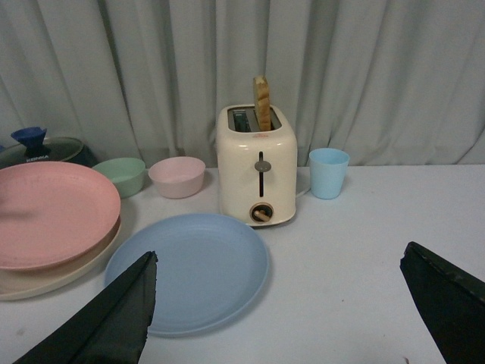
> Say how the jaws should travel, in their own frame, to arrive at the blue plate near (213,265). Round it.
0.05 m to the left, then 0.26 m down, then 0.25 m forward.
